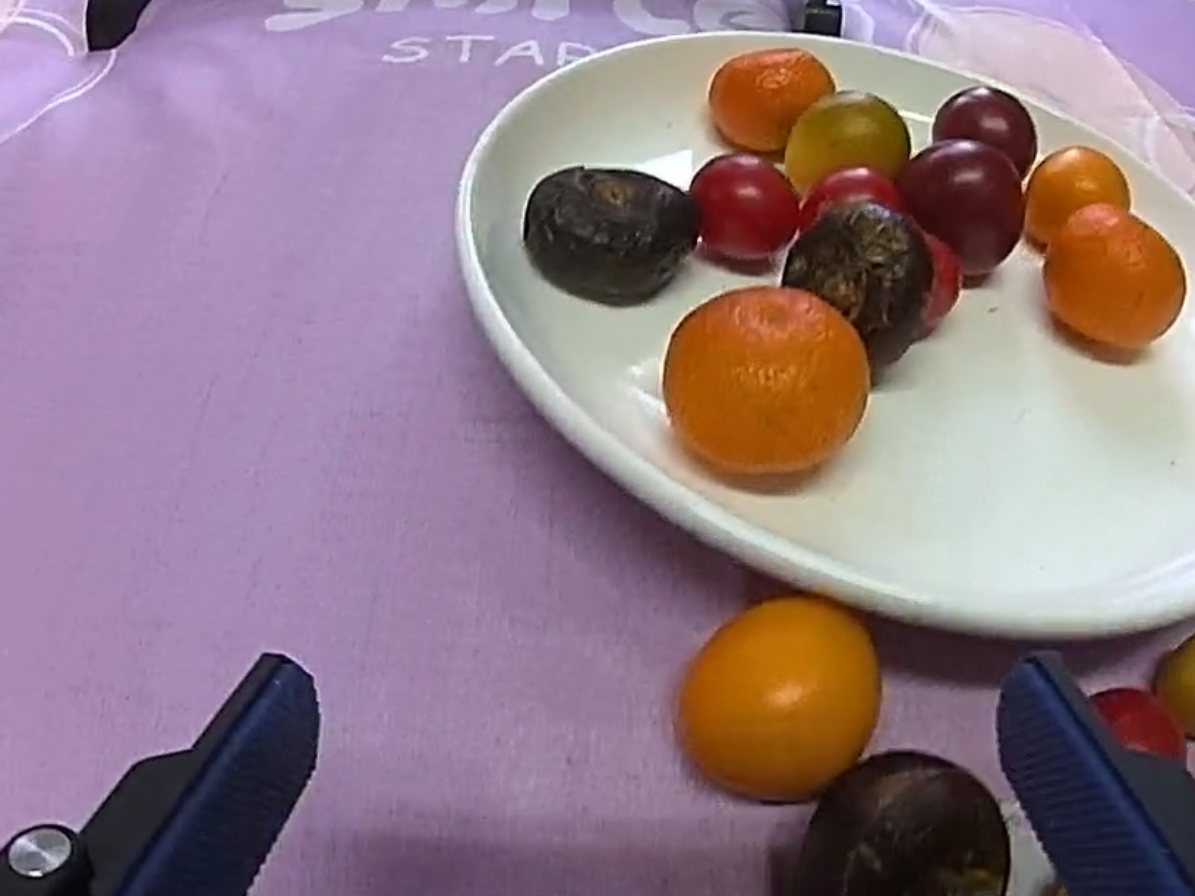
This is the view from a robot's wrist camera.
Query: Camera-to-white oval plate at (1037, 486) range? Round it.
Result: 21 centimetres.
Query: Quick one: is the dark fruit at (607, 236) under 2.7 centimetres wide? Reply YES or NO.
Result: NO.
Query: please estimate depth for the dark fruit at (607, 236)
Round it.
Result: 22 centimetres.
